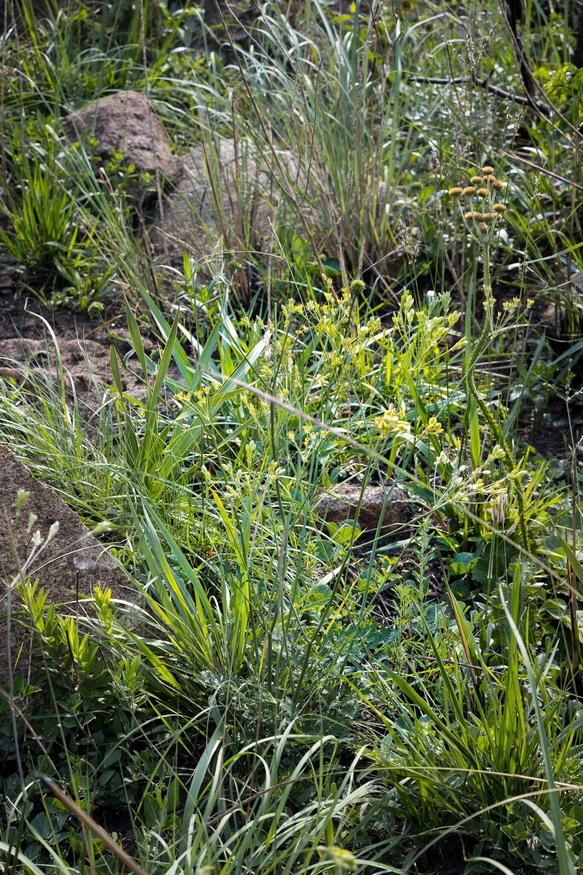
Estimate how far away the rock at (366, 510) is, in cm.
213.1
